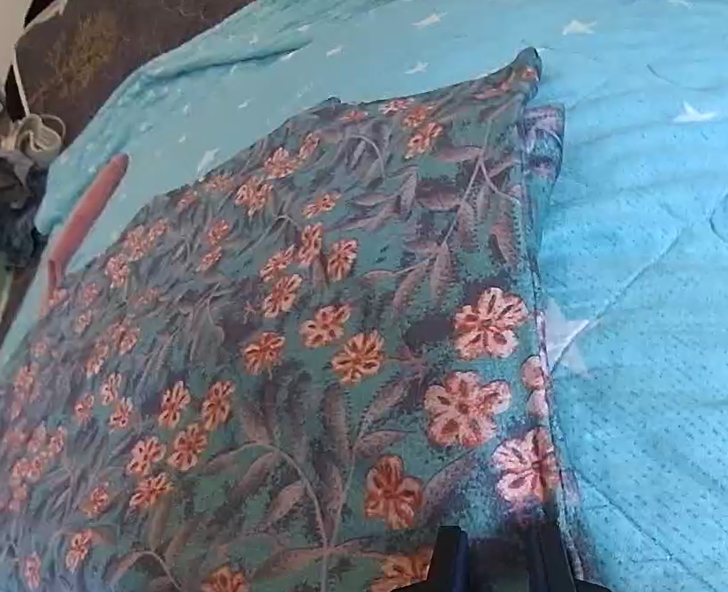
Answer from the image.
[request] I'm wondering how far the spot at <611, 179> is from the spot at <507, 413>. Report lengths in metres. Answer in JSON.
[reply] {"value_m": 0.11}
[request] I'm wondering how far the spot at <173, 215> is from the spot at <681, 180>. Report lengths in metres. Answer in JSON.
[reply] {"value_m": 0.31}
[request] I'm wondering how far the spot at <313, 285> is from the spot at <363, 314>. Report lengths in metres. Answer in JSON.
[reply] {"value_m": 0.03}
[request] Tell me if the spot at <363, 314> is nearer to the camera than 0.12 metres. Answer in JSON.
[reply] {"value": false}
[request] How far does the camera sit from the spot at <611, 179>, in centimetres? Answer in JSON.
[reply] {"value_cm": 19}
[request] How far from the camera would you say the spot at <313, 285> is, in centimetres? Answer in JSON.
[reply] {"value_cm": 20}
